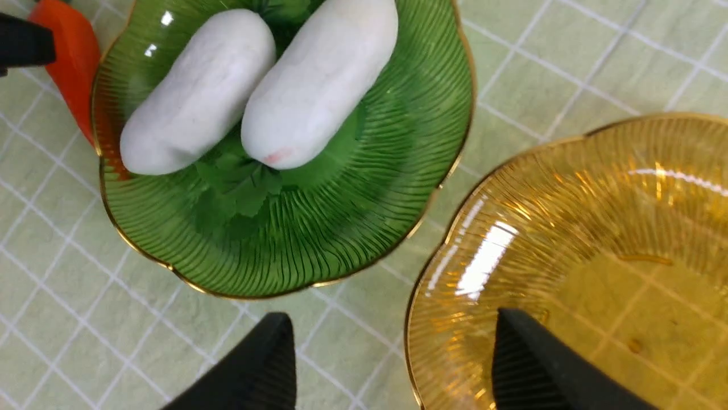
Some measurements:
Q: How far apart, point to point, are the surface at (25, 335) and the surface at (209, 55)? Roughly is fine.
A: 25 cm
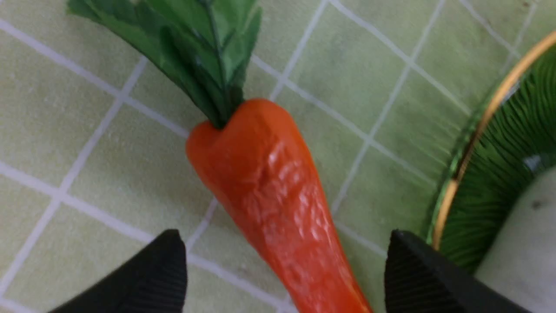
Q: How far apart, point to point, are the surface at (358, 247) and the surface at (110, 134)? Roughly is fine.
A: 12 cm
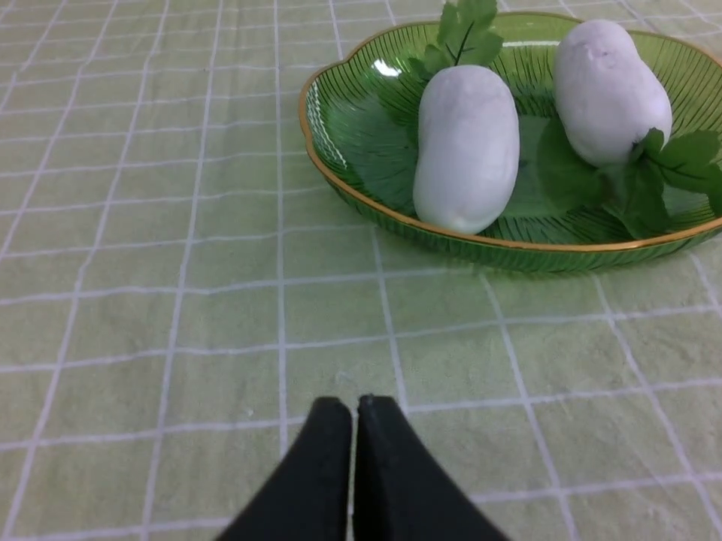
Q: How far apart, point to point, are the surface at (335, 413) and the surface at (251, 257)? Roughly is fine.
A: 24 cm
